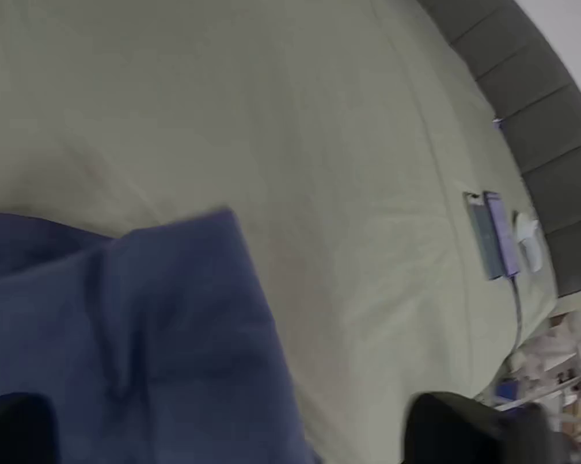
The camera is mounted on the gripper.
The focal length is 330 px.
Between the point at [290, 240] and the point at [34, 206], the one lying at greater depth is the point at [290, 240].
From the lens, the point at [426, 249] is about 14.4 inches away.
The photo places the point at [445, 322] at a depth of 13.8 inches.
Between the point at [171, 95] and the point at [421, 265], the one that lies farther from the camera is the point at [421, 265].
